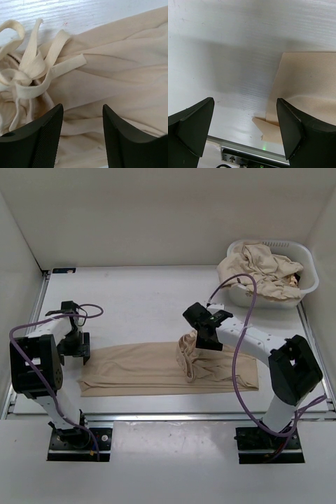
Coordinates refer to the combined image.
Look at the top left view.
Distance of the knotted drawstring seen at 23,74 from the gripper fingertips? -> 2.7 inches.
